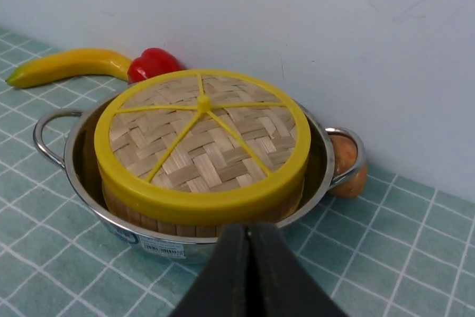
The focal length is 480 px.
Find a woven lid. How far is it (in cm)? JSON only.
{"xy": [202, 129], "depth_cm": 47.9}
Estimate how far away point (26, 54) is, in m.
0.830
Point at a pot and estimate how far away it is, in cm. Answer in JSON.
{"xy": [191, 250], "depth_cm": 43.1}
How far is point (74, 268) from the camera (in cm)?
46.7
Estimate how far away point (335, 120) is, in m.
0.603
